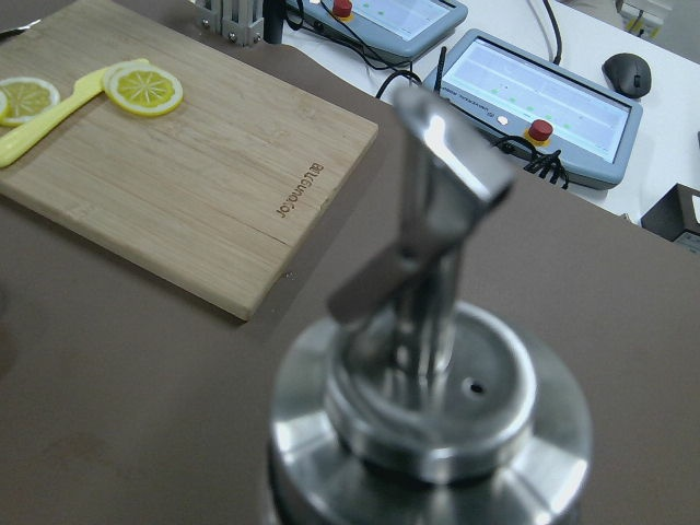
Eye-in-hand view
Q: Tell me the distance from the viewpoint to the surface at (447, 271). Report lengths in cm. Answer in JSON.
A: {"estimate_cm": 12.9}
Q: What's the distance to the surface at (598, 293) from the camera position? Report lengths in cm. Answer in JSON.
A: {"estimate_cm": 43.5}
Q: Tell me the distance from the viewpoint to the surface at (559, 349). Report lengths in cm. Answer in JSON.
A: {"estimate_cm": 39.4}
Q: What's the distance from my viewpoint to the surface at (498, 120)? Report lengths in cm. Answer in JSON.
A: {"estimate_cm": 67.5}
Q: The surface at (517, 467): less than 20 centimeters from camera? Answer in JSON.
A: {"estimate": true}
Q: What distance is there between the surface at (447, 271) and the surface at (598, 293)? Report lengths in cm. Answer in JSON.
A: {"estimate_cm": 36.1}
